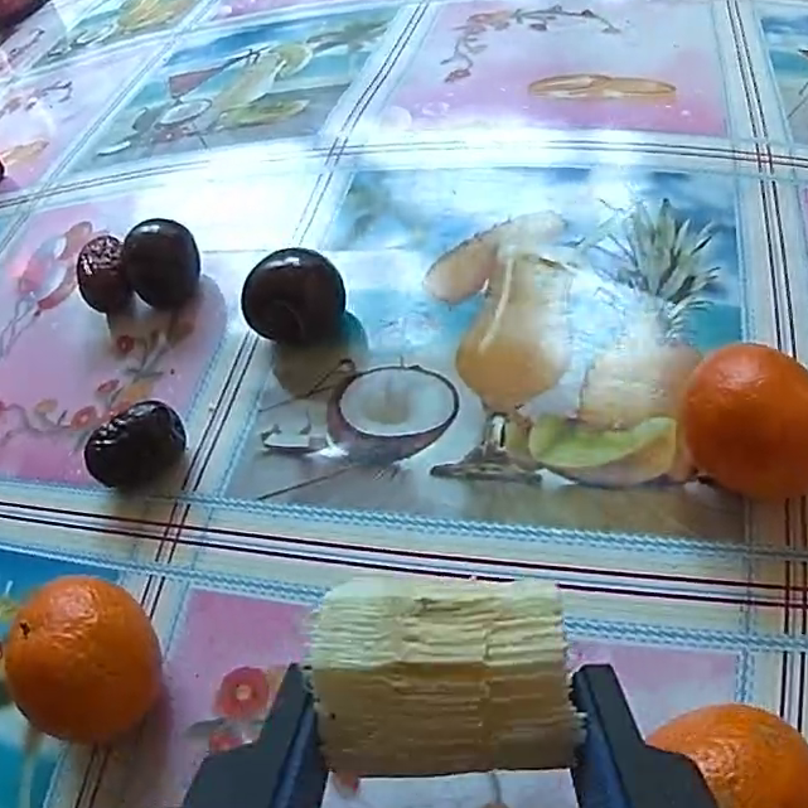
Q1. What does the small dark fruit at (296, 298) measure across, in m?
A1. Roughly 0.028 m.

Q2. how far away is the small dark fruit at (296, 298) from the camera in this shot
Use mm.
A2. 193 mm, roughly.

